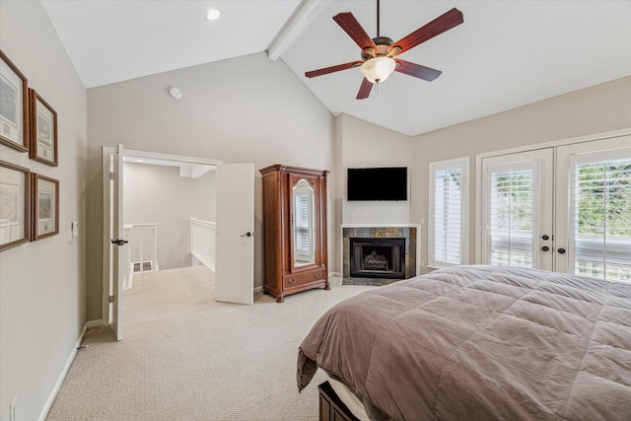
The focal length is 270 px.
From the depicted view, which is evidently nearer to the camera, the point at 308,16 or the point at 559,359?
the point at 559,359

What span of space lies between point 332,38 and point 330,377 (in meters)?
3.75

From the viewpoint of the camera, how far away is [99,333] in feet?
9.18

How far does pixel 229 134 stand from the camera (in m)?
3.93

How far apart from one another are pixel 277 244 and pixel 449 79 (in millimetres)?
3116

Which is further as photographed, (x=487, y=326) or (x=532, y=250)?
(x=532, y=250)

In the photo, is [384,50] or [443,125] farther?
[443,125]

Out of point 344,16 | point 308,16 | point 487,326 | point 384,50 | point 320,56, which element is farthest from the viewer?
point 320,56

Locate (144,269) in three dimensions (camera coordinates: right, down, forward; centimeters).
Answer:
(-420, 145, 669)

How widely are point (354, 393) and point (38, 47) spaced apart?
2.72 meters

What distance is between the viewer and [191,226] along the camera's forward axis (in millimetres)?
7031

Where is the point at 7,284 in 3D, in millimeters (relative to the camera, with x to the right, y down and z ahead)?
(-1459, 350, 1289)

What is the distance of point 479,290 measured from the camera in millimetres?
1628

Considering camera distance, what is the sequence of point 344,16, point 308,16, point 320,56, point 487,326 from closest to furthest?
point 487,326 → point 344,16 → point 308,16 → point 320,56

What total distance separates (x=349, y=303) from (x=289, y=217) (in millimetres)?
2528

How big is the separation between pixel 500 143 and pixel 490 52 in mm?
1269

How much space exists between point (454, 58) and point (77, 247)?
447 cm

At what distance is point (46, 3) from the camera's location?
1.77 m

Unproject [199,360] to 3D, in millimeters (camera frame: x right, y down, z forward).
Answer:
(-987, 1277, 2320)

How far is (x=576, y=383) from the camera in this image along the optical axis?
798mm

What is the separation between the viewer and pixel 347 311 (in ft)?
4.64

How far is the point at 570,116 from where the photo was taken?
3.11 m

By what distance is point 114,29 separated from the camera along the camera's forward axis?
7.29 feet
